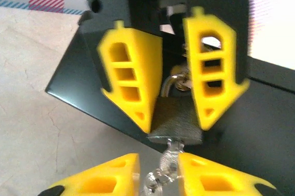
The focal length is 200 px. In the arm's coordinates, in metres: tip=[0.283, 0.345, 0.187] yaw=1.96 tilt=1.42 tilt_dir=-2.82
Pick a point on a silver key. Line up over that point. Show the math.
Silver key: at (170, 156)
Where the gripper would land: (147, 179)
Gap right in the image ≈ 0.010 m
Gap up in the image ≈ 0.012 m
Image right, in the arm's axes = (cos(yaw), sin(yaw)) = (cos(1.96), sin(1.96)) = (-0.379, 0.925)
Image up, in the arm's axes = (-sin(yaw), cos(yaw)) = (-0.925, -0.379)
Move = gap right × image right + gap up × image up = 0.010 × (-0.379, 0.925) + 0.012 × (-0.925, -0.379) = (-0.015, 0.005) m
New position = tip + move = (0.283, 0.345) + (-0.015, 0.005) = (0.268, 0.350) m
Distance to move = √((-0.015)² + 0.005²) = 0.016 m
Lined up before the move (within 0.02 m)? 0.016 < 0.02, so yes
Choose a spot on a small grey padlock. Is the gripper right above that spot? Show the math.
Small grey padlock: at (177, 113)
Where the gripper would land: (147, 179)
Gap right in the image ≈ 0.009 m
Gap up in the image ≈ 0.031 m
Image right, in the arm's axes = (cos(yaw), sin(yaw)) = (cos(1.96), sin(1.96)) = (-0.379, 0.925)
Image up, in the arm's axes = (-sin(yaw), cos(yaw)) = (-0.925, -0.379)
Move = gap right × image right + gap up × image up = 0.009 × (-0.379, 0.925) + 0.031 × (-0.925, -0.379) = (-0.032, -0.003) m
New position = tip + move = (0.283, 0.345) + (-0.032, -0.003) = (0.251, 0.342) m
Distance to move = √((-0.032)² + (-0.003)²) = 0.032 m
Lined up (within 0.02 m)? 0.032 ≥ 0.02, so no
